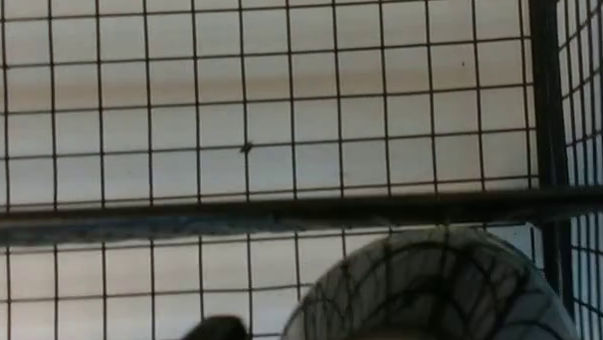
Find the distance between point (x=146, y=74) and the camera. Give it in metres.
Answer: 0.302 m, roughly.
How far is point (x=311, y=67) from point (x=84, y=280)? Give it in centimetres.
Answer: Close to 9.8 cm.
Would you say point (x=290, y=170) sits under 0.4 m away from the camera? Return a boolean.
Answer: True
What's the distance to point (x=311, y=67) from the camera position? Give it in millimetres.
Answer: The depth is 298 mm.
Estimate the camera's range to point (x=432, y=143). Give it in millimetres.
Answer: Roughly 291 mm.
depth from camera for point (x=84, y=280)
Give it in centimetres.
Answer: Depth: 30.1 cm.
